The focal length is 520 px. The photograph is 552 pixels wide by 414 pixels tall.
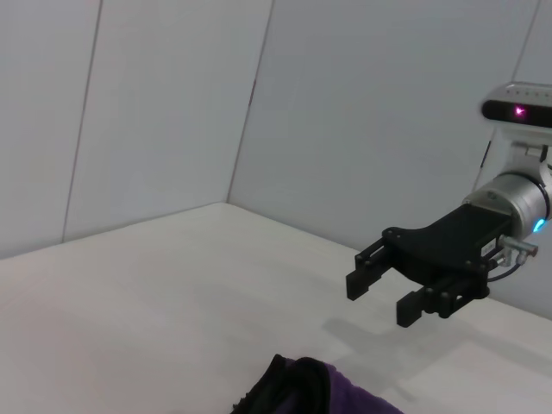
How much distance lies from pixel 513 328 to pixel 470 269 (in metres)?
0.399

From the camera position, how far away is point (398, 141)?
0.835m

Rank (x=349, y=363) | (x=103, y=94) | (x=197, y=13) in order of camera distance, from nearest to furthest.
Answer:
(x=349, y=363)
(x=103, y=94)
(x=197, y=13)

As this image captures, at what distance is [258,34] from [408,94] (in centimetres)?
25.9

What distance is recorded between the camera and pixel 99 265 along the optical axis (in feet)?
1.883

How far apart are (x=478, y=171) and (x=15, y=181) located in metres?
0.633

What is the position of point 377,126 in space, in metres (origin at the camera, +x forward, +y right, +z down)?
(0.842, 0.171, -0.133)

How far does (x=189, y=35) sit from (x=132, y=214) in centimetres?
24.9

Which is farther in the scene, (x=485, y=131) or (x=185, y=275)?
(x=485, y=131)

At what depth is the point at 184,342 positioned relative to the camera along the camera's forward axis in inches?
18.39

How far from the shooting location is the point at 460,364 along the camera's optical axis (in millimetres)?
575

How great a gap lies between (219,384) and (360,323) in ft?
0.767

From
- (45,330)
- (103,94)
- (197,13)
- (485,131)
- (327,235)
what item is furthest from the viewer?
(327,235)

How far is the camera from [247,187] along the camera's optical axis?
3.080 feet

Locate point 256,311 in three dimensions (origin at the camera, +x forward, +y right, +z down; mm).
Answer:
(563, -15, 110)

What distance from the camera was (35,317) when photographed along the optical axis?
445 mm

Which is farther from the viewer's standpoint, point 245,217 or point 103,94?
point 245,217

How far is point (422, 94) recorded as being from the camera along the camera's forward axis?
81.1 cm

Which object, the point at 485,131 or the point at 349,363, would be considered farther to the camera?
the point at 485,131

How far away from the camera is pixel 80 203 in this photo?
615 mm

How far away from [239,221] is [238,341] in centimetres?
38.8

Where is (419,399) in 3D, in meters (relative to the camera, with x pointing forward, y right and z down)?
(0.481, 0.136, 0.173)

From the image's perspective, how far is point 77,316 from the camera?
46.3 cm
